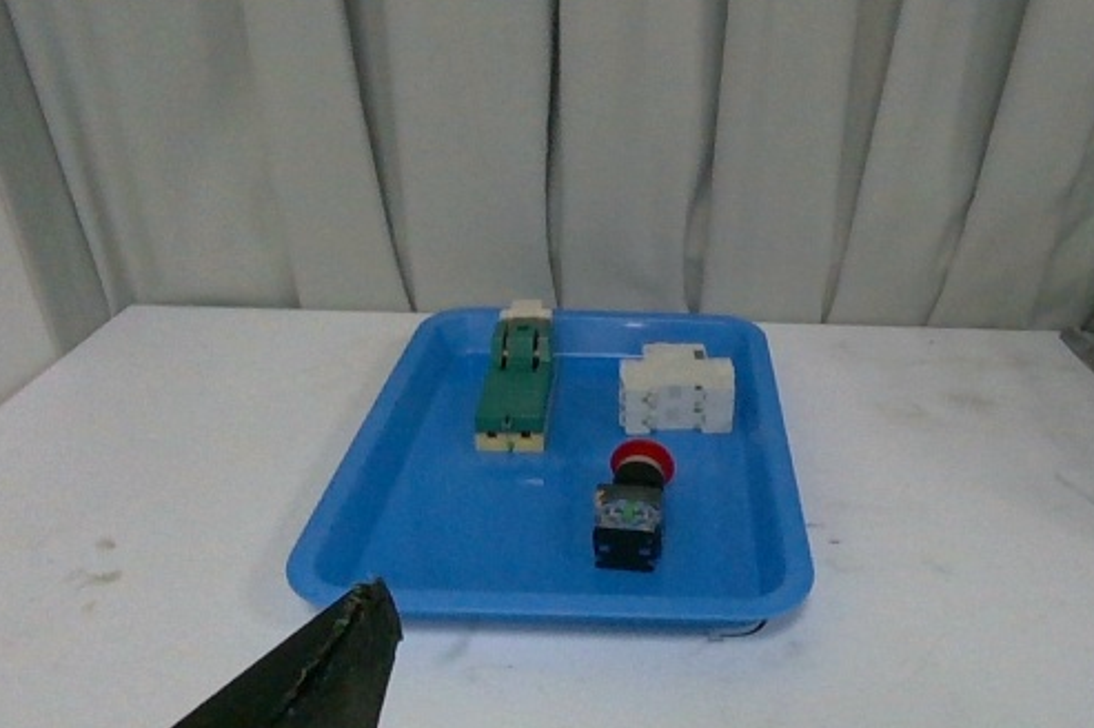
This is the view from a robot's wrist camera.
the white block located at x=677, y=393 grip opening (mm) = 76
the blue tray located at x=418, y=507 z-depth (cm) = 52.6
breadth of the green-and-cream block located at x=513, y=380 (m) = 0.045
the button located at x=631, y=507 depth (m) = 0.475
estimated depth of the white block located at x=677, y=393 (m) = 0.589
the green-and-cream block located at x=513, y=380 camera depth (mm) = 603
